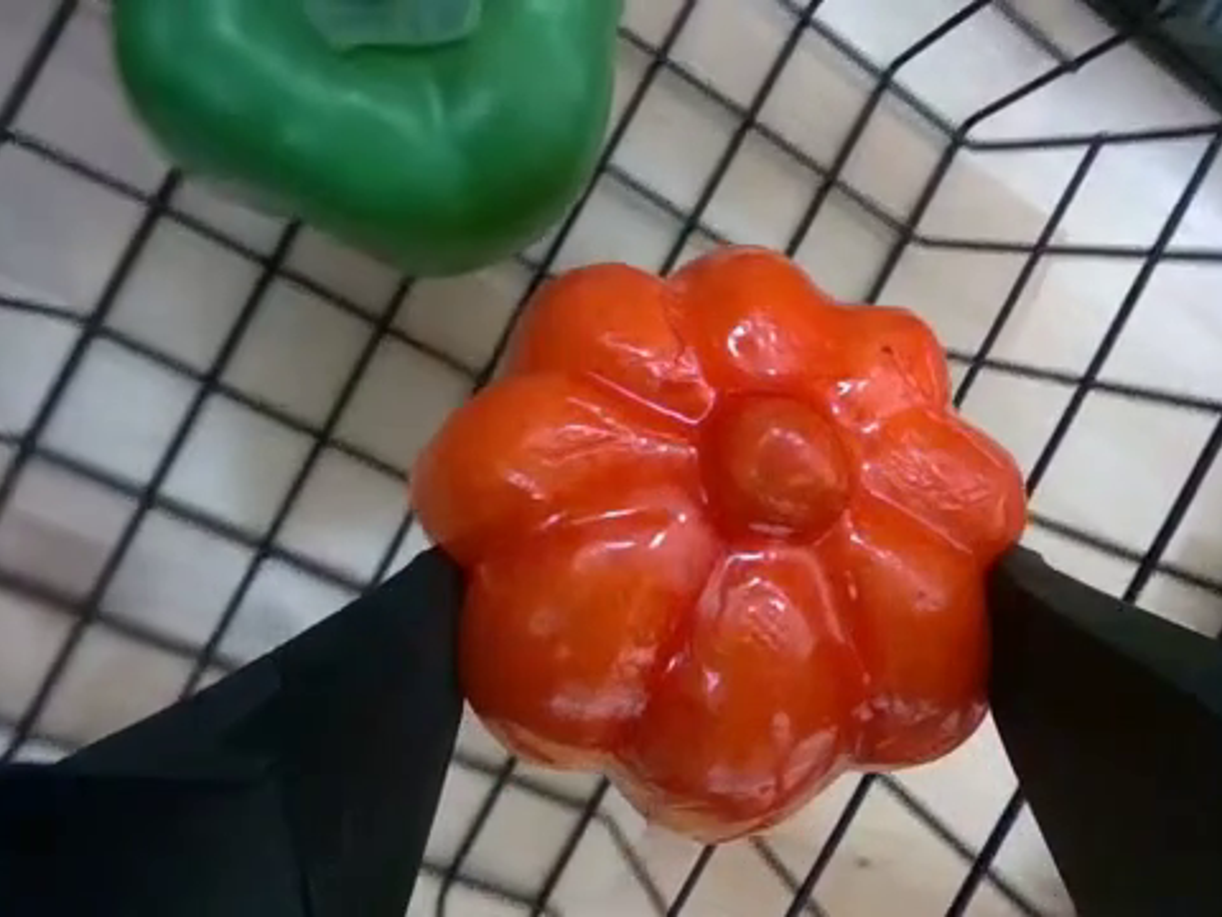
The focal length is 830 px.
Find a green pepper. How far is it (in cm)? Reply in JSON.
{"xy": [375, 103], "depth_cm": 11.2}
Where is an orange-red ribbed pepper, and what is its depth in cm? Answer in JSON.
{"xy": [721, 531], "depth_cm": 9.7}
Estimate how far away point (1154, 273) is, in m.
0.233
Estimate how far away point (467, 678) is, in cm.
9.6
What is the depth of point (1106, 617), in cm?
8.4
